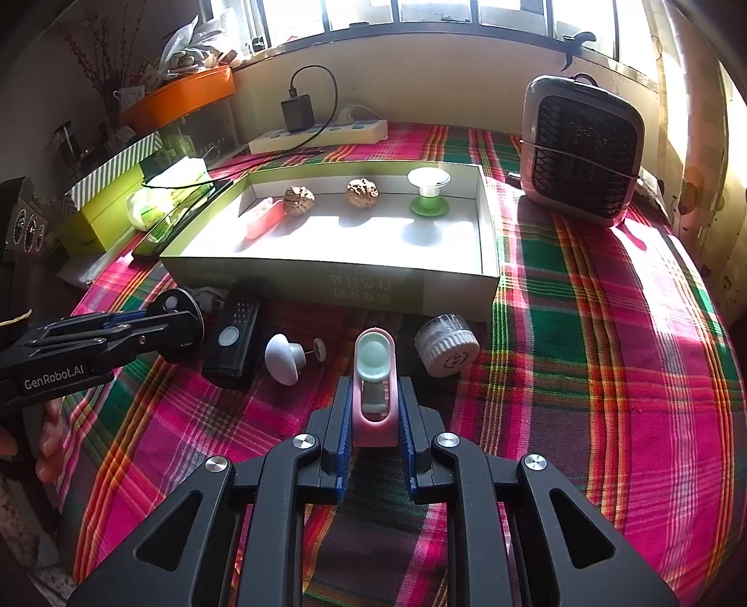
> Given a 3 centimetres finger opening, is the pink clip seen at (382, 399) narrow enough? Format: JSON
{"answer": true}
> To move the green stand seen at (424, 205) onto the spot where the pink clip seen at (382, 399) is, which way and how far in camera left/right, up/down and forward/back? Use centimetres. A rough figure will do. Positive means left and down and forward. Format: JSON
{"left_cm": 4, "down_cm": 12, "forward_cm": -12}
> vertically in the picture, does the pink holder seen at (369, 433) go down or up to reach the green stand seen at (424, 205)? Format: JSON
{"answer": "up"}
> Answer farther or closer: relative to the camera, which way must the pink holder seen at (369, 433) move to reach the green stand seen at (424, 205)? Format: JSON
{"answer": "farther"}
